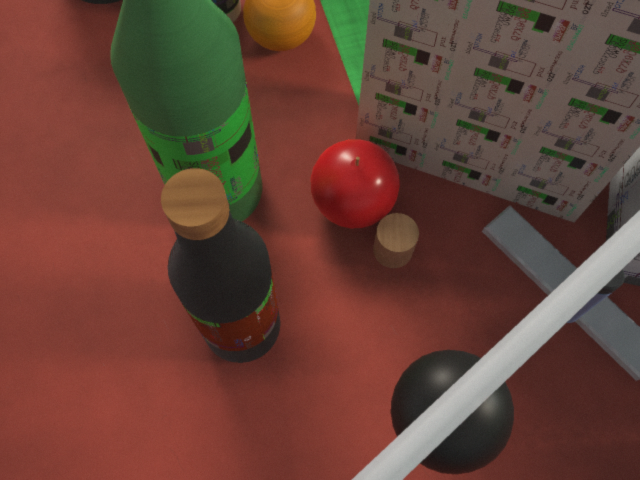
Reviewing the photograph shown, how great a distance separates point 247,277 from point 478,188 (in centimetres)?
26.3

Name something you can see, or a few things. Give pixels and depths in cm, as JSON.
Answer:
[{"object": "bottle", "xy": [220, 269], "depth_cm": 37.9}]

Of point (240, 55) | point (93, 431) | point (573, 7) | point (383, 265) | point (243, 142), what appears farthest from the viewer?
point (383, 265)

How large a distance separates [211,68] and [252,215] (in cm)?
19.8

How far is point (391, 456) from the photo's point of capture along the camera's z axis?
259 mm

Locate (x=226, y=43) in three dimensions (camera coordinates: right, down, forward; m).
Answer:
(-0.053, -0.112, 0.402)

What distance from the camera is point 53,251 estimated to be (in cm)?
56.7

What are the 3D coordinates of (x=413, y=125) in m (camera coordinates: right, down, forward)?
(0.071, -0.087, 0.536)

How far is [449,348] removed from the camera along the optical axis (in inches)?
21.26

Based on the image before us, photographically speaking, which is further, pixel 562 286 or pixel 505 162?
pixel 505 162

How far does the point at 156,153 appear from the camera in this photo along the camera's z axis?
1.552 ft

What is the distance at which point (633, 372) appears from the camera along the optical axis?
0.53 metres

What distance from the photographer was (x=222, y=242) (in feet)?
1.17

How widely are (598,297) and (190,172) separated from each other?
0.22 metres

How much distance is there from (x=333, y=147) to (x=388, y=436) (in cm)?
21.9

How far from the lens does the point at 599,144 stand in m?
0.47

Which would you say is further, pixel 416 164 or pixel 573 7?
pixel 416 164

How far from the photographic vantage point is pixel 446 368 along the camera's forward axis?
31.6 cm
